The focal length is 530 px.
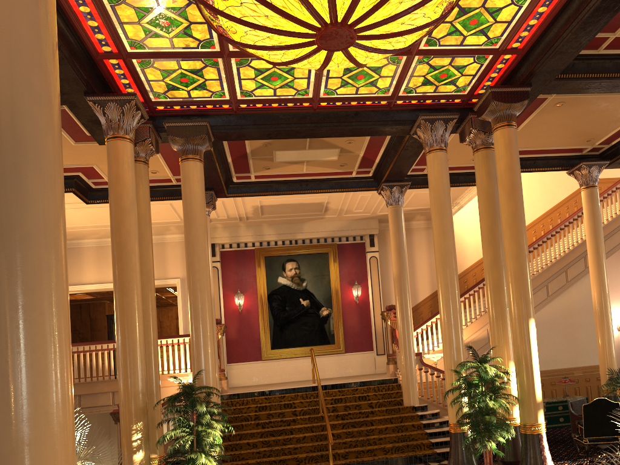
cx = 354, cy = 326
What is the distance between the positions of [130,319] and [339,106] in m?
4.66

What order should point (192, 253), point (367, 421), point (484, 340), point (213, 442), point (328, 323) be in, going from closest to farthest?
point (213, 442)
point (192, 253)
point (367, 421)
point (484, 340)
point (328, 323)

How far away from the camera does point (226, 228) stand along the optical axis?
15716 mm

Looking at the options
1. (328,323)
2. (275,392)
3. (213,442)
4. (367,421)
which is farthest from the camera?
(328,323)

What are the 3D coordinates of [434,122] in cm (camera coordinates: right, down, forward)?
(129, -330, 850)

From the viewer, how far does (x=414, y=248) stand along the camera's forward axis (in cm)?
1709

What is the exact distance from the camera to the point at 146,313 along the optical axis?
25.7ft

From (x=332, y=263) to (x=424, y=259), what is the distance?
304cm

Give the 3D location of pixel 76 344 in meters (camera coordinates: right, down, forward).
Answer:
(-6.23, 0.42, 11.95)

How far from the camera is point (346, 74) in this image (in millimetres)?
7580

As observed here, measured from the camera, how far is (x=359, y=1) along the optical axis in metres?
5.27

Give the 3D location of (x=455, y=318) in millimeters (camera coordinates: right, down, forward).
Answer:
(1657, -130, 8432)

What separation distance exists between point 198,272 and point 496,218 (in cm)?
482

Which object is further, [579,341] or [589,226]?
[579,341]

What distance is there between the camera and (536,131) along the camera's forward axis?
10355mm

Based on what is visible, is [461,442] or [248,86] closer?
[248,86]

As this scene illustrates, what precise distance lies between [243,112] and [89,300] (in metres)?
11.7

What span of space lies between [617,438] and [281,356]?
989 cm

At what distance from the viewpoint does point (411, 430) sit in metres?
10.8

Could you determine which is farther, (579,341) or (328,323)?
(328,323)

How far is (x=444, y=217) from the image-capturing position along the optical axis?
28.0 feet

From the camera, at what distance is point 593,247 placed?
1150 centimetres

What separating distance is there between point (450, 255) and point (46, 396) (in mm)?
6948
